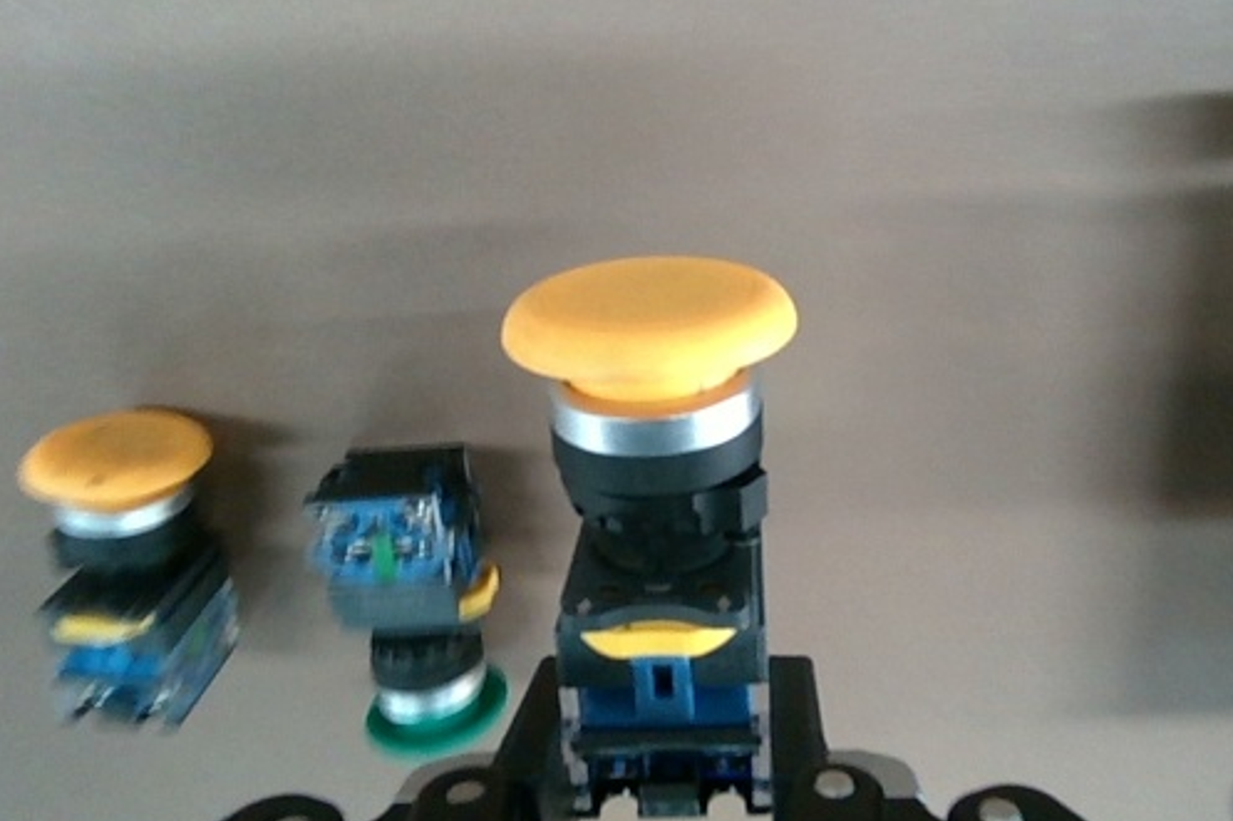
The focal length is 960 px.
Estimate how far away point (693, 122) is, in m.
0.223
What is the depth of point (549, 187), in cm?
23.0
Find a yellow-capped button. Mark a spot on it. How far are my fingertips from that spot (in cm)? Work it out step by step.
Where the fingertips would meet: at (676, 711), depth ≈ 16.4 cm
Yellow-capped button: at (661, 326), depth ≈ 11.5 cm
Forward = object depth − fingertip depth = 11.5 − 16.4 = -4.9 cm
Right of the fingertips ≈ 0.1 cm
Down from the fingertips ≈ -6.5 cm
Straight-line distance = √(forward² + right² + down²) = √((-4.9)² + 0.1² + (-6.5)²) = 8.1 cm
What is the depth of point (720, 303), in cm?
12.1
